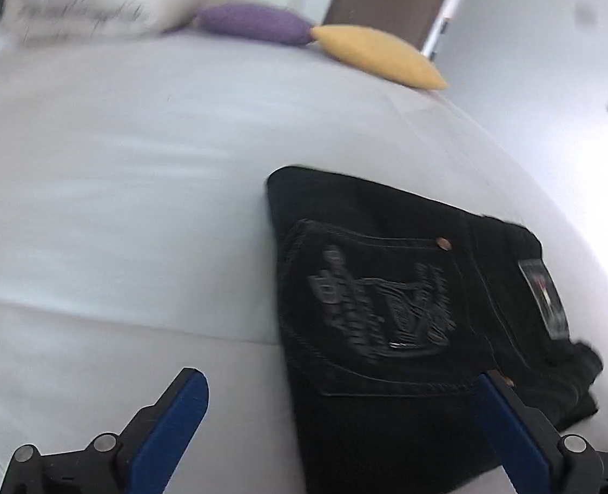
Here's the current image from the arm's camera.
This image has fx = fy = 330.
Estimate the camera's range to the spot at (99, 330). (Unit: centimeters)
Around 16.1 centimeters.
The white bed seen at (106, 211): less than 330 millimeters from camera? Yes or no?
yes
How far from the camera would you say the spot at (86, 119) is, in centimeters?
Approximately 33.5 centimeters.
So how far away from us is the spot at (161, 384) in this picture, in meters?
Maybe 0.150 meters.
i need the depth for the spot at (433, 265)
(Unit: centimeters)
The spot at (433, 265) sits about 23.3 centimeters away.
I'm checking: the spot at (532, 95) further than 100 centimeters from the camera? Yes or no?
yes
